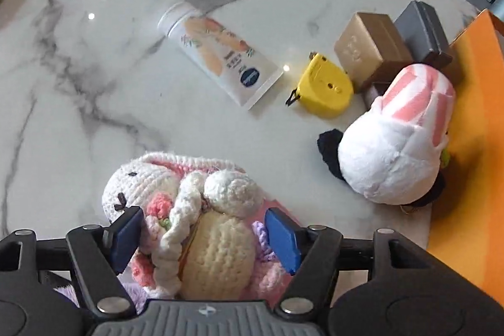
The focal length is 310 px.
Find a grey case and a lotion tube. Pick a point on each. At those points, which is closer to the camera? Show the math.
Grey case: at (423, 30), depth: about 23.6 cm
Lotion tube: at (222, 57), depth: about 26.2 cm
Compare the depths: 23.6 < 26.2
Answer: grey case
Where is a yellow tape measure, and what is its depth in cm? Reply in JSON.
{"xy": [326, 86], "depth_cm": 25.8}
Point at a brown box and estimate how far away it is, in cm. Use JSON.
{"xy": [370, 49], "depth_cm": 24.0}
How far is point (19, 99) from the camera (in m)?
0.25
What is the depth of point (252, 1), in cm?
31.7
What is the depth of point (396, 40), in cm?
24.1
